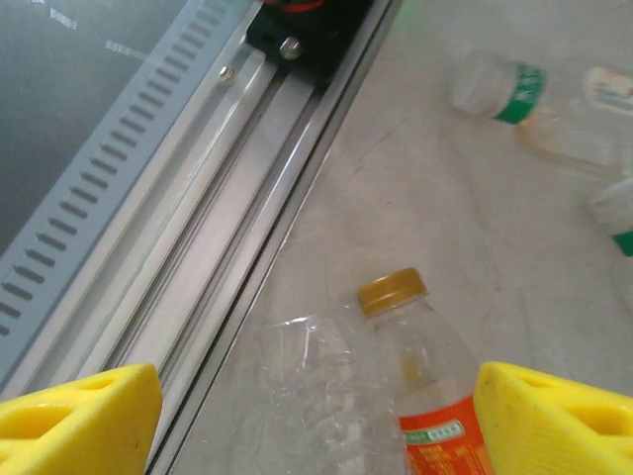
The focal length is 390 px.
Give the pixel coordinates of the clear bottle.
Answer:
[316,386]

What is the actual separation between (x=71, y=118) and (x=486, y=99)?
0.278 m

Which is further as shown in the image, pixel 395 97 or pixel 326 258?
pixel 395 97

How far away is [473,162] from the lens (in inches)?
11.50

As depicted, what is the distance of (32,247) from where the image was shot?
22.9 cm

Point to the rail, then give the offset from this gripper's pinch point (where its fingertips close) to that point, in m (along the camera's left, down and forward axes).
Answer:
(247, 228), offset (0.043, -0.042, 0.156)

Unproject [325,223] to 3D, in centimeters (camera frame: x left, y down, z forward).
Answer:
(-0.9, -1.1, 26.1)

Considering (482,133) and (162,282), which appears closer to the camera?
(162,282)

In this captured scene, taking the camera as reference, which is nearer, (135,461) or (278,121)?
(135,461)

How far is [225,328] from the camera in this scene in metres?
0.235

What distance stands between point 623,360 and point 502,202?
0.469ft

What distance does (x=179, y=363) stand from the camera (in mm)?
226

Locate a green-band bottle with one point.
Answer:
[524, 94]

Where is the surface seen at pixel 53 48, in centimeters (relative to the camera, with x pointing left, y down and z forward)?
(17.5, -12.9, 26.1)

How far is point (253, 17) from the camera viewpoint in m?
0.286

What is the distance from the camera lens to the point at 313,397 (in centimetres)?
23.5

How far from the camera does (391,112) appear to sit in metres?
0.288

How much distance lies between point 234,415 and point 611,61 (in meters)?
0.420

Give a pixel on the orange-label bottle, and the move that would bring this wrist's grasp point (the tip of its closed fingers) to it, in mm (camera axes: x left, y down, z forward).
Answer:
(420, 366), offset (-59, 36, 122)

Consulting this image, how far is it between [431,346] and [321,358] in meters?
0.066

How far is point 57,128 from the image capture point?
250 mm
